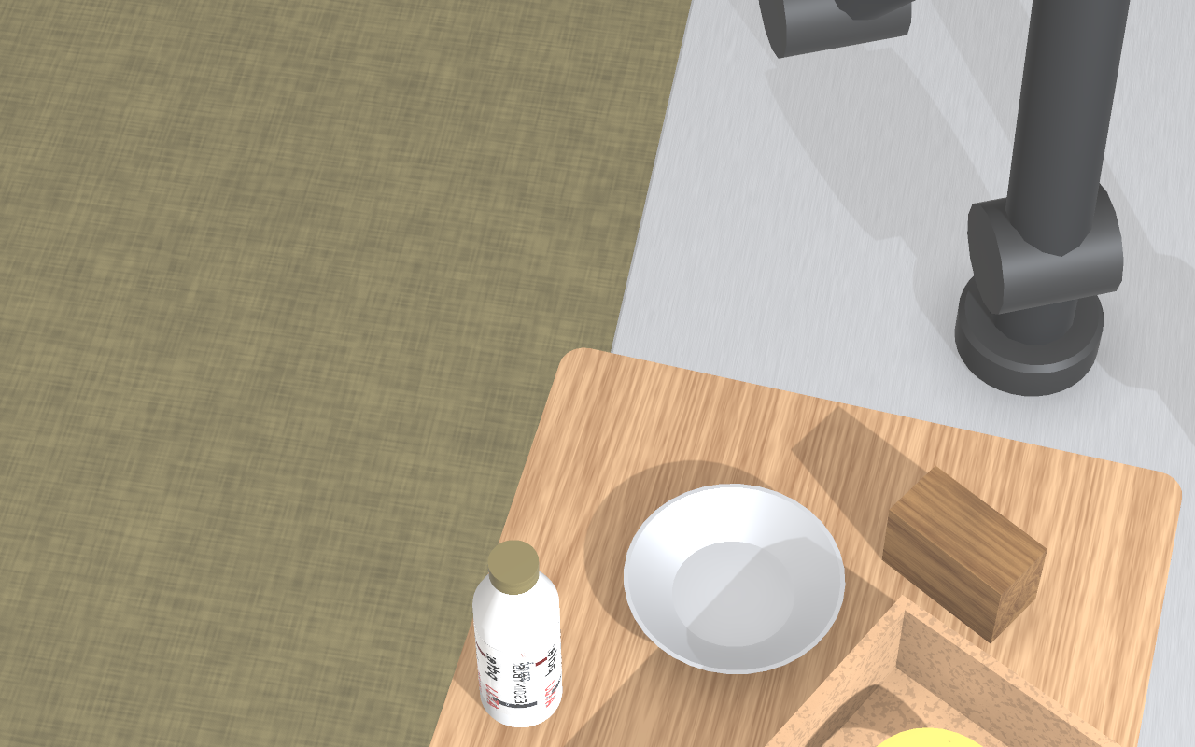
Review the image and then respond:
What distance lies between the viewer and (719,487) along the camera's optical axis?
6.069ft

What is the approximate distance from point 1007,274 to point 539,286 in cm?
122.6

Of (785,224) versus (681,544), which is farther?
(785,224)

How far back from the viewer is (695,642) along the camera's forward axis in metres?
1.803

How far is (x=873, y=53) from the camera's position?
2.098 meters

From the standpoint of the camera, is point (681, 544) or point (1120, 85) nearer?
point (681, 544)

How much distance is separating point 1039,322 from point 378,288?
4.067 feet

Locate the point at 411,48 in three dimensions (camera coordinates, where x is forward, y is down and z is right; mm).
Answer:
(3197, -367, -210)

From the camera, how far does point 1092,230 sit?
182.7cm

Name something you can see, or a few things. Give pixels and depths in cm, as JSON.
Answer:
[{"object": "plate", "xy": [734, 579], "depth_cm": 183.4}, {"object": "block", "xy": [963, 554], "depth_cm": 177.7}]

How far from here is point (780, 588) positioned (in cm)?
183.0

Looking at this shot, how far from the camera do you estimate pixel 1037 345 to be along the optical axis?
1901 mm

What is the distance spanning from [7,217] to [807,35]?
1.507 meters

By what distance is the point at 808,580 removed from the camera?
5.995 ft

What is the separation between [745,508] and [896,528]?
0.345 ft

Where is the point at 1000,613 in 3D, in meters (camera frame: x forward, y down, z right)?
(1.785, 0.151, 0.254)

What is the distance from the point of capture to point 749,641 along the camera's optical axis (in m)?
1.808

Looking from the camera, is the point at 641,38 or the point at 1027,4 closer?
the point at 1027,4
